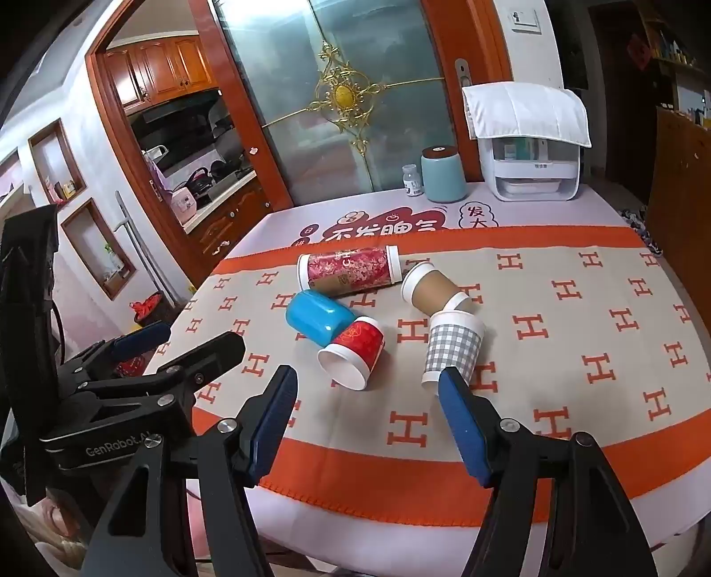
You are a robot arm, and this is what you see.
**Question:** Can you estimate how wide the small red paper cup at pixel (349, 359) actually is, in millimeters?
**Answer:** 60 millimeters

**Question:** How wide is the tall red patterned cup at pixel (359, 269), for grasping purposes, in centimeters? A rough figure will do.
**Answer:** 7 centimeters

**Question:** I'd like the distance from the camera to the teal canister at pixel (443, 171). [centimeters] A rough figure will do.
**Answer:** 60 centimeters

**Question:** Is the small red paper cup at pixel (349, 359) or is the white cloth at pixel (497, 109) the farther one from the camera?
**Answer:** the white cloth

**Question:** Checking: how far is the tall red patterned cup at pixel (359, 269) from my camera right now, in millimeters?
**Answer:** 446 millimeters

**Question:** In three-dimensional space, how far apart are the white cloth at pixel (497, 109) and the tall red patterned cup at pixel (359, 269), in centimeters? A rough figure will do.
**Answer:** 47 centimeters

